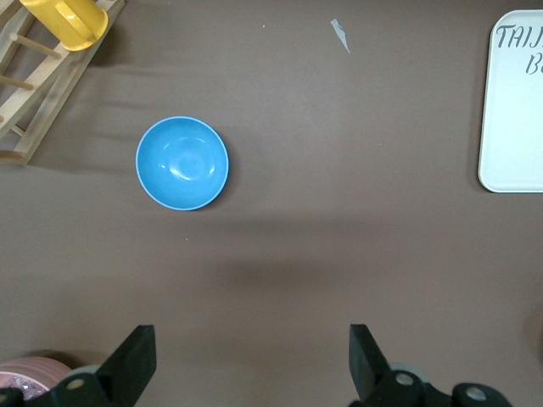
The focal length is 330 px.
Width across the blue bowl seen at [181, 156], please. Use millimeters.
134 millimeters
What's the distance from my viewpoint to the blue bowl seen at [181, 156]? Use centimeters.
50.9 centimeters
